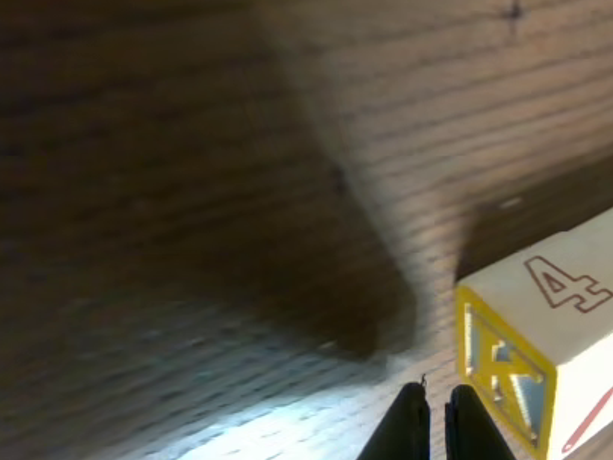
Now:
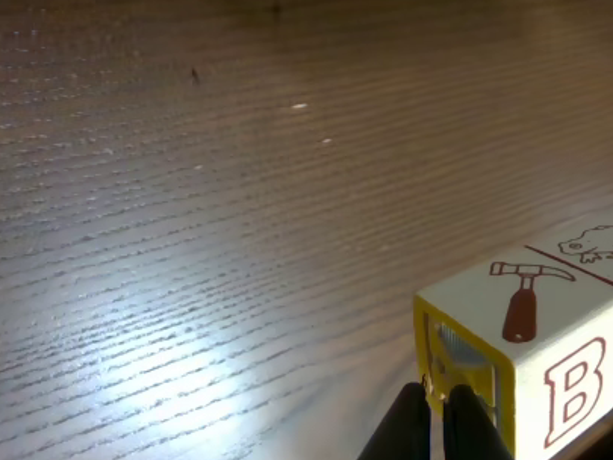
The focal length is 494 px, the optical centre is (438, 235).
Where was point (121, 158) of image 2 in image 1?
[182, 361]
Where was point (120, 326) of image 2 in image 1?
out of view
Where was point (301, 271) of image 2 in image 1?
hidden
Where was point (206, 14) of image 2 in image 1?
[380, 31]
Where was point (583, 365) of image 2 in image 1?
moved
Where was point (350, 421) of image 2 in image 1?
out of view
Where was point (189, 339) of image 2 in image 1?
out of view
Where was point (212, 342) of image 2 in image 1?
out of view
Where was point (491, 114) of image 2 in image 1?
out of view
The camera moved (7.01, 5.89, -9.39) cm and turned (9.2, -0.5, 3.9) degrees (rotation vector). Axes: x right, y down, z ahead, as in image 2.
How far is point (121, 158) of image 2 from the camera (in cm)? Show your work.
In image 1: (182, 361)
Lens distortion: small
Without the rotation = (182, 361) rotated by (-9.2, 0.5, -3.9) degrees = (185, 467)
Disparity in y = 467 − 158 = 309 px
Pixels from centre = 467 − 235 = 232 px
Depth = (focal length × move down − pixels from centre × move ahead) / disparity = (494 × 5.89 − 232 × (-9.39)) / 309 = (2909.66 − (-2178.48)) / 309 = 5088.14 / 309 = 16.5 cm
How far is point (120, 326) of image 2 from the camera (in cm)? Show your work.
In image 1: out of view, so can't triangulate
Estimated depth ≈ 17.6 cm
